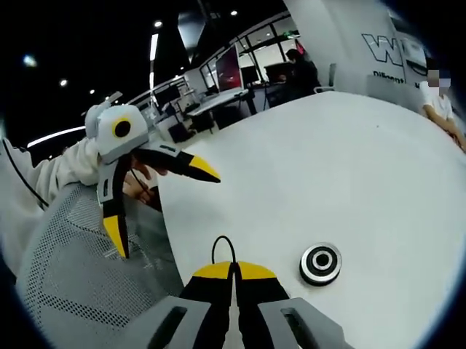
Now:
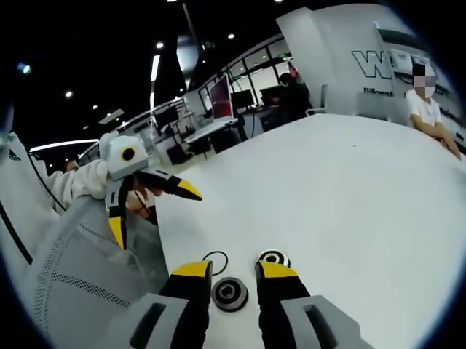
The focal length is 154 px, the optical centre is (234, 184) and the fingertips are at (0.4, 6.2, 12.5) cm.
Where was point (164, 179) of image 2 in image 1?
[171, 157]
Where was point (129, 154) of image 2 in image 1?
[124, 129]
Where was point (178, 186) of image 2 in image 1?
[190, 165]
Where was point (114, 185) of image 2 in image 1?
[107, 170]
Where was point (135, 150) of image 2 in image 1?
[132, 123]
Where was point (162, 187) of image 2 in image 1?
[168, 166]
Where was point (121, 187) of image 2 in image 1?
[116, 172]
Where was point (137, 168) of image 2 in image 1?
[136, 145]
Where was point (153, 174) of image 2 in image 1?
[156, 151]
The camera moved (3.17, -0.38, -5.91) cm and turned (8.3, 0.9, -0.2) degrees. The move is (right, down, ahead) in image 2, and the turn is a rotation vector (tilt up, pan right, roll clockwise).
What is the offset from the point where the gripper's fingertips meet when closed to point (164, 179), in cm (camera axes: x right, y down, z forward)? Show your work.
In image 1: (171, 157)
Lens distortion: small
Corrected for the turn = (171, 157) rotated by (-8.3, -0.9, 0.2) degrees = (169, 179)
Shift in x = 169 - 164 = 5 px, too small to triangulate
Depth ≈ 25.1 cm
Right of the camera ≈ -12.2 cm
Down from the camera ≈ -0.9 cm
Offset = (right, down, depth) - fingertips = (-12.2, -0.9, 25.1) - (0.4, 6.2, 12.5) = (-12.6, -7.1, 12.6) cm
Between the fingers? no
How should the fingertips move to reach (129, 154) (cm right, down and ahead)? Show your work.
In image 1: (124, 129)
Lens distortion: too large to triangulate
Depth ≈ 21.1 cm
Right of the camera ≈ -17.5 cm
Down from the camera ≈ -5.1 cm
Offset = (right, down, depth) - fingertips = (-17.5, -5.1, 21.1) - (0.4, 6.2, 12.5) = (-17.9, -11.3, 8.6) cm
Between the fingers? no
